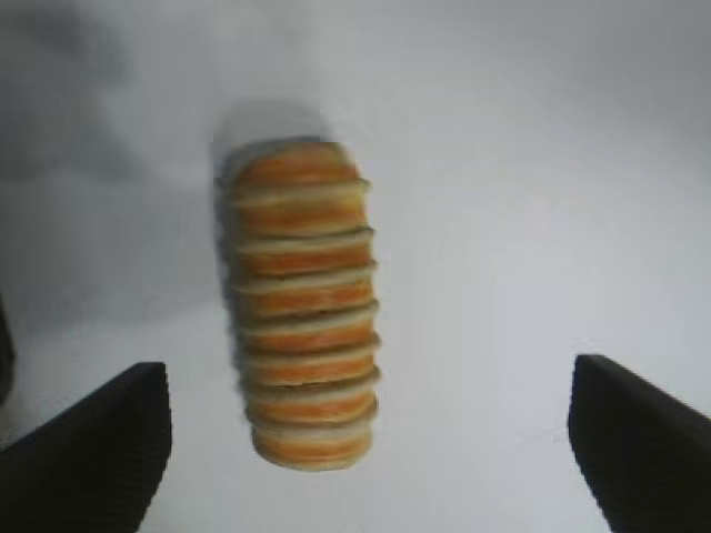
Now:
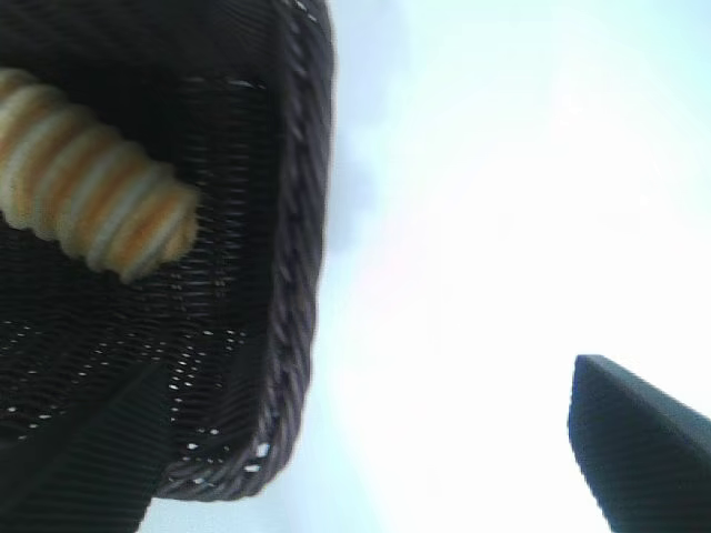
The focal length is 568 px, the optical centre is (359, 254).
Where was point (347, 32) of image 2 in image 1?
out of view
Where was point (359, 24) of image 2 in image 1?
out of view
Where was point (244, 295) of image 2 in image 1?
out of view
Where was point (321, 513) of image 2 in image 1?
out of view
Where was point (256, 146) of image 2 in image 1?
out of view
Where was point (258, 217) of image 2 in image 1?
out of view
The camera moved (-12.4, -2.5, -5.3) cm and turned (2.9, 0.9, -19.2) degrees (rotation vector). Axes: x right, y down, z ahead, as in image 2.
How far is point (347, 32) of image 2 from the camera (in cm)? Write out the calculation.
Match in image 1: out of view, so can't triangulate
Depth by eye ≈ 27.8 cm
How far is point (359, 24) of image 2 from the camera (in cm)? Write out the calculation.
Match in image 1: out of view, so can't triangulate
Depth by eye ≈ 27.8 cm
